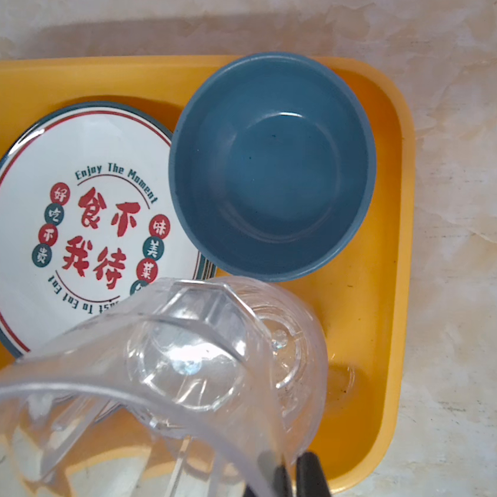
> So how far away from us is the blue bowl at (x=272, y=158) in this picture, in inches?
10.0 in
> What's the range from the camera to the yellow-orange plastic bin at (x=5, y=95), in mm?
309 mm
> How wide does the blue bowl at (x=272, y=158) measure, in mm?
116 mm
